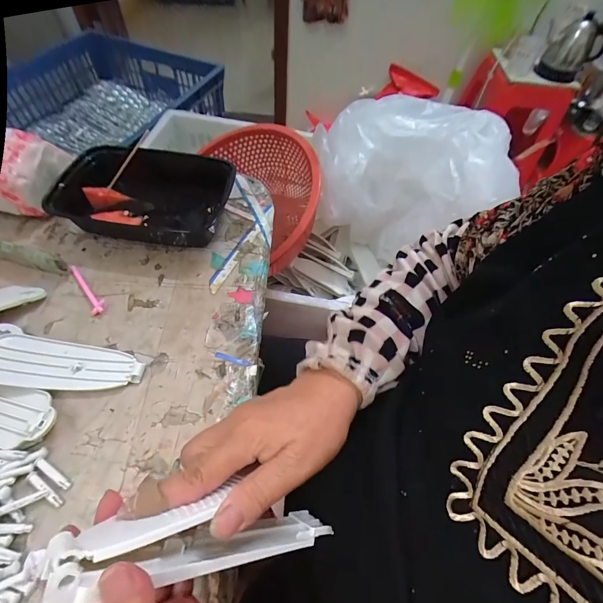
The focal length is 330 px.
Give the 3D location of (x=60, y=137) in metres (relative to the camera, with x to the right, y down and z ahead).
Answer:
(-1.014, -0.692, 1.404)

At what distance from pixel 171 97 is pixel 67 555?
1779 millimetres

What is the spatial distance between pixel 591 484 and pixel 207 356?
1.027 ft

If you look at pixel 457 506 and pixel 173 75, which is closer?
pixel 457 506

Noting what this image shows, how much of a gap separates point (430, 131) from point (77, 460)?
0.745 meters

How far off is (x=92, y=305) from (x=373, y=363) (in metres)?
0.319

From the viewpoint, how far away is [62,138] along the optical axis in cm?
140.4

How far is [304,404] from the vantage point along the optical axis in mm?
238

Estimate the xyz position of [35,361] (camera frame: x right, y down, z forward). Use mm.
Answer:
(-269, 61, 337)

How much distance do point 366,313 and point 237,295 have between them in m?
0.171

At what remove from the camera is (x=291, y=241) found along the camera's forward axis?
631mm

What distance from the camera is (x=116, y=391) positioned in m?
0.333

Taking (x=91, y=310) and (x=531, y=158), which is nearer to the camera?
(x=91, y=310)

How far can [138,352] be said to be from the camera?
0.357m

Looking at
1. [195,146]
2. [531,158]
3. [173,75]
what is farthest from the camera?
[531,158]

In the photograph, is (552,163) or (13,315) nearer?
(13,315)

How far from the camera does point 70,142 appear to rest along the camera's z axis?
1.402 metres

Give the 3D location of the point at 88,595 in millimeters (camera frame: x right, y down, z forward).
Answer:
(-99, 136, 154)

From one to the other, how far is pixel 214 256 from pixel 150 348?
5.56 inches

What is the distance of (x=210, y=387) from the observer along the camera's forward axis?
0.341 m

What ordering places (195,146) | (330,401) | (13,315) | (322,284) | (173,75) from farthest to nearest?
(173,75), (195,146), (322,284), (13,315), (330,401)

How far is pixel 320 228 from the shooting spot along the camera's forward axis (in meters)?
0.895

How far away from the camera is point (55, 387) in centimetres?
32.6
